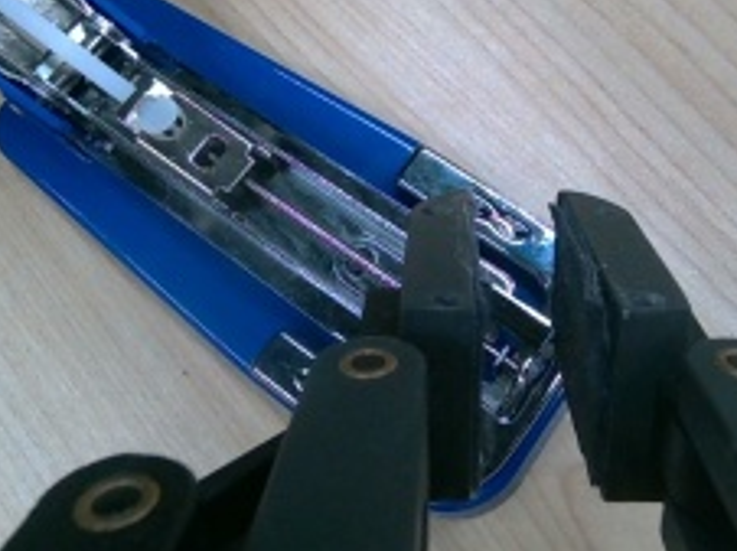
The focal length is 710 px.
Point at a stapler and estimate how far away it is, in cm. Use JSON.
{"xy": [242, 184], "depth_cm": 14.3}
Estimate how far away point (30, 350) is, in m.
0.148
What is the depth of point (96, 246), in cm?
15.3
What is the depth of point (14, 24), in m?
0.131
